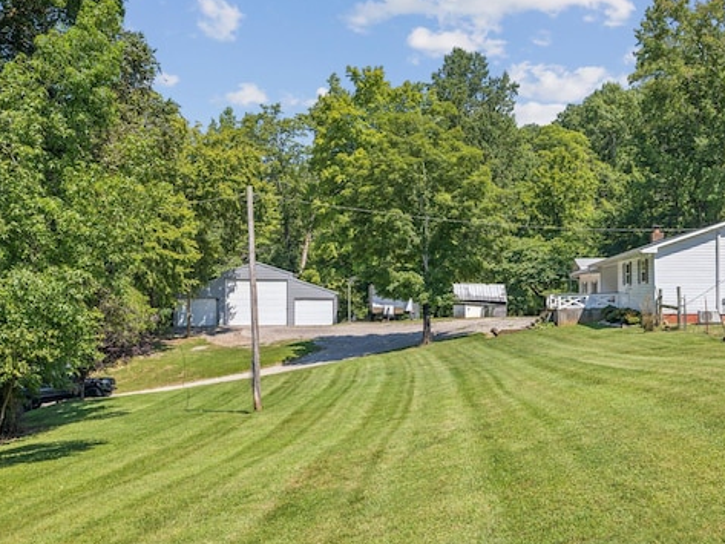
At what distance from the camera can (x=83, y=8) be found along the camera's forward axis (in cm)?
1722

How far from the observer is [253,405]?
1916cm

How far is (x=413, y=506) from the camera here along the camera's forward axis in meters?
7.20

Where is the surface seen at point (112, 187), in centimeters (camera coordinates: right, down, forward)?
(-563, -190, 1550)

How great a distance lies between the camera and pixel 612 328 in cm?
2830

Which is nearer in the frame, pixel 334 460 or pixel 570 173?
pixel 334 460

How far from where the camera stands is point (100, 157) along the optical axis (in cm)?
2168

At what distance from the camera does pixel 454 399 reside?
15.2 metres

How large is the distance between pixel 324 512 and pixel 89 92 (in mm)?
13007

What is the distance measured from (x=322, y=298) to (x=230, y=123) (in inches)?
727

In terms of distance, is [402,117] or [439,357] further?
[402,117]

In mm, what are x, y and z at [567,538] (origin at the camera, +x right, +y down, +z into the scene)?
(1788, 2324, 5559)

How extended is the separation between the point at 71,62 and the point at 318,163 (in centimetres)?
2926

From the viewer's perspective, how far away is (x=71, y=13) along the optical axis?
2330 centimetres

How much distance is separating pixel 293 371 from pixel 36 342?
1840 cm

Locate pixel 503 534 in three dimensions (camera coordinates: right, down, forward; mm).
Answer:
(1303, 2423, 5943)

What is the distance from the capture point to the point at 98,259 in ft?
46.7

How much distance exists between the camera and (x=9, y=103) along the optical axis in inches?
577

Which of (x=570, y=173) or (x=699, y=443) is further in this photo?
(x=570, y=173)

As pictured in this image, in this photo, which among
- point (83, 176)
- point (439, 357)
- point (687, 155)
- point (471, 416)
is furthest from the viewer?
point (687, 155)

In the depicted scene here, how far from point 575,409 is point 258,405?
383 inches

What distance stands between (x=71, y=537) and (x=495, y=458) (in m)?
5.17

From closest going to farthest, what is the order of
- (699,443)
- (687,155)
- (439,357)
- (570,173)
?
(699,443)
(439,357)
(687,155)
(570,173)
